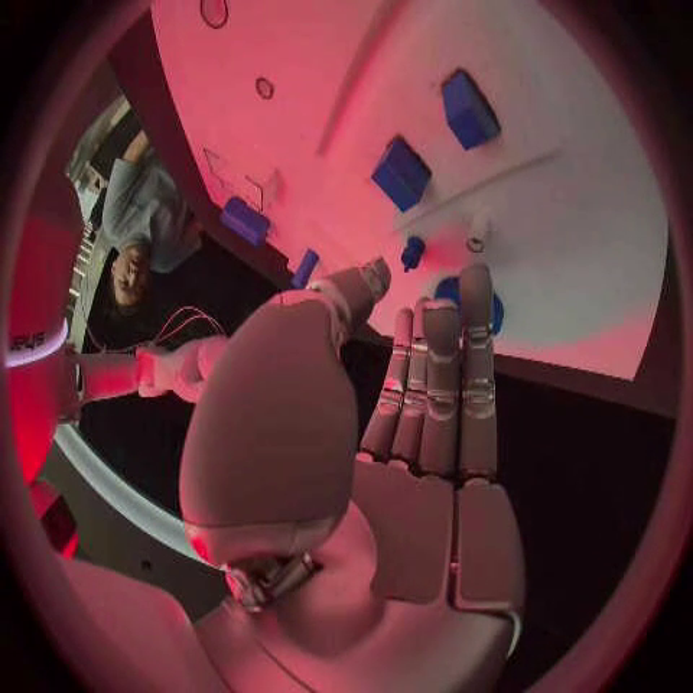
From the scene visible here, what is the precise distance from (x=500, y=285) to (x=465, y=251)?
0.109ft

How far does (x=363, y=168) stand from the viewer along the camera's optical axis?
97 mm

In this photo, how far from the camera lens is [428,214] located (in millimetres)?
102

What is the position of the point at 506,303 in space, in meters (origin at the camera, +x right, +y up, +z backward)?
(0.118, 0.026, -0.118)

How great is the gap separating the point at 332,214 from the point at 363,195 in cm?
4.3

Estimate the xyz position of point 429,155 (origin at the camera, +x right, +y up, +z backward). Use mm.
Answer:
(36, 69, -68)

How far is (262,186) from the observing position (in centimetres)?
13.3

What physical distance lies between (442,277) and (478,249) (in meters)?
0.060

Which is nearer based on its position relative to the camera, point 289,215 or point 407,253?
point 407,253

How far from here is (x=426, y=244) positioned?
0.124 metres

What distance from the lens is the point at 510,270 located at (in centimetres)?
9.3

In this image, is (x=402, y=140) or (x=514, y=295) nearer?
(x=402, y=140)

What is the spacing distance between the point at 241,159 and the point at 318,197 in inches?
2.88

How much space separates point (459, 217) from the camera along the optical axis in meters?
0.089

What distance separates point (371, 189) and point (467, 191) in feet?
0.190

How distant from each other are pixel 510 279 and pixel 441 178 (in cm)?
7.2

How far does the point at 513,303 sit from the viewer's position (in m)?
0.113

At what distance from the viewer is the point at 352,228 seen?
0.508 feet

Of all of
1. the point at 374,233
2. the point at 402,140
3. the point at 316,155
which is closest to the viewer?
the point at 402,140

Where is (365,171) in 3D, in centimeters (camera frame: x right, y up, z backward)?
(1.0, 8.2, -9.8)

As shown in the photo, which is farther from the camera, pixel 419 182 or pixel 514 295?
pixel 514 295

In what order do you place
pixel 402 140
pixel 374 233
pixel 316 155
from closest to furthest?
pixel 402 140 → pixel 316 155 → pixel 374 233

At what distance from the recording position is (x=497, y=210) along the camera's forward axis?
0.071m
